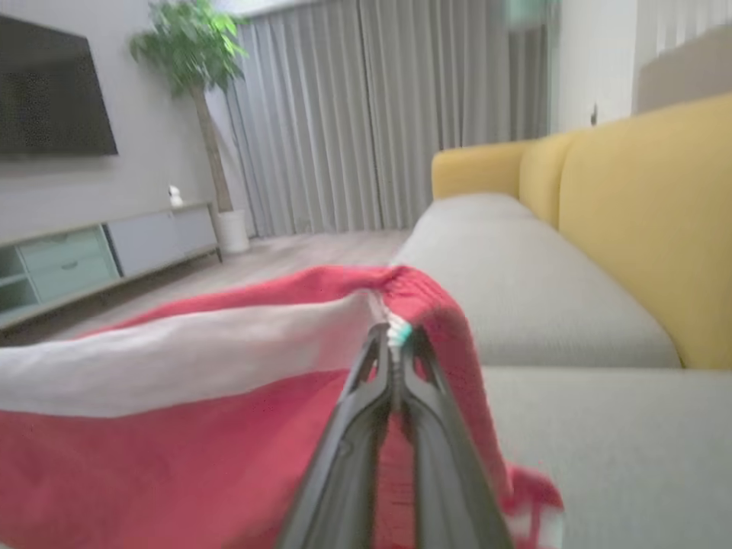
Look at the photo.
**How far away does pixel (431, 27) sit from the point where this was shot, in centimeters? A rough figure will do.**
approx. 333 centimeters

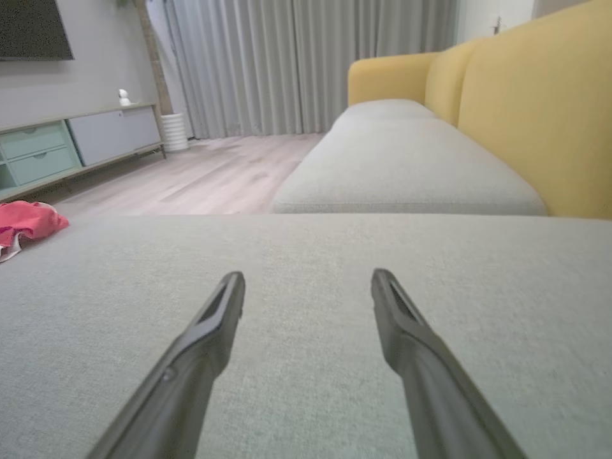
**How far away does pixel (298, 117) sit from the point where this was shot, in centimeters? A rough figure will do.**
approx. 376 centimeters

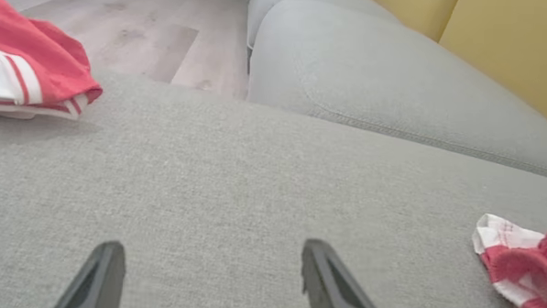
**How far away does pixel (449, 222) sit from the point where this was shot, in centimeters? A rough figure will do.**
approx. 34 centimeters

